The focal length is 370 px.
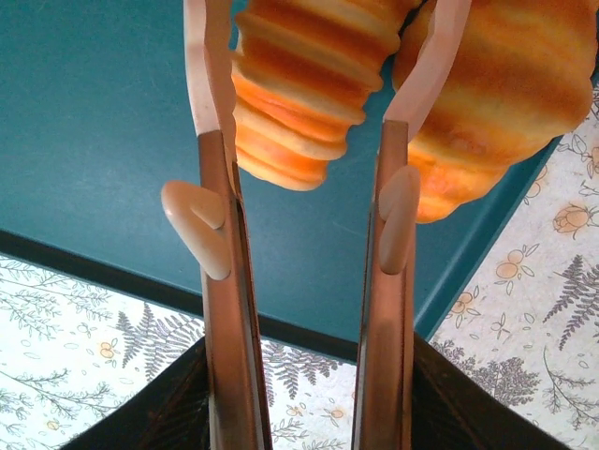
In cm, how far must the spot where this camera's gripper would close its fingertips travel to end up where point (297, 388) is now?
18.3

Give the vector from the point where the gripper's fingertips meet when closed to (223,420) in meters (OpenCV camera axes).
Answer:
(-0.017, 0.006, -0.024)

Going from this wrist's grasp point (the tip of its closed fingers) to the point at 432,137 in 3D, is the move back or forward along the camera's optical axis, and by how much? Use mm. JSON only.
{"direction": "forward", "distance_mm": 52}

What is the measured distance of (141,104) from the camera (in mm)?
181

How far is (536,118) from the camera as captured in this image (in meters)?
0.133

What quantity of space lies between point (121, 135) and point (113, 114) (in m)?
0.010

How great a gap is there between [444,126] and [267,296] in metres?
0.139

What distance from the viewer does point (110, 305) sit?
0.772 feet

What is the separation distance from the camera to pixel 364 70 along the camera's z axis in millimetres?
137

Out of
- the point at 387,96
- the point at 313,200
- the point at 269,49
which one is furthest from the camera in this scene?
the point at 313,200

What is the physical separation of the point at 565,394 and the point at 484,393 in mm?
266

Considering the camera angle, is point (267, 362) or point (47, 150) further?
point (267, 362)

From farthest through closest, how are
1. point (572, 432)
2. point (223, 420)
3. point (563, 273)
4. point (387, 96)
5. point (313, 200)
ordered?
point (572, 432) > point (563, 273) > point (313, 200) > point (387, 96) > point (223, 420)

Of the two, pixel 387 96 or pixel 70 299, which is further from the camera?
pixel 70 299

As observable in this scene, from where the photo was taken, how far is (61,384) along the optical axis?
264mm

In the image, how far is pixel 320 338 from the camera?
9.20 inches

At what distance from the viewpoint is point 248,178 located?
0.194m

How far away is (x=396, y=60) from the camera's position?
14.7 cm

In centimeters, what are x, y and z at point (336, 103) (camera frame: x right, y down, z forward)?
(1.4, -4.8, 14.0)

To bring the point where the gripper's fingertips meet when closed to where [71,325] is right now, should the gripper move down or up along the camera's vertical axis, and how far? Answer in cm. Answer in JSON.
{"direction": "down", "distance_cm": 3.3}

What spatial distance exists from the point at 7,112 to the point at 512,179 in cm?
26.2

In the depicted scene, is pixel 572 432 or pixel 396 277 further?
pixel 572 432

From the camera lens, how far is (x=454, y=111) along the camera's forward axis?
13.8 cm

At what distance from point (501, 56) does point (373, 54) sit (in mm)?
44

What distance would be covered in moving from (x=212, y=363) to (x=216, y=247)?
0.078 feet

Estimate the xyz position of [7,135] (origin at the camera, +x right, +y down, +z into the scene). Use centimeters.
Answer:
(-15.4, -4.9, 18.9)

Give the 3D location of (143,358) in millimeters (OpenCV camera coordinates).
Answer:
(-110, 91, 252)
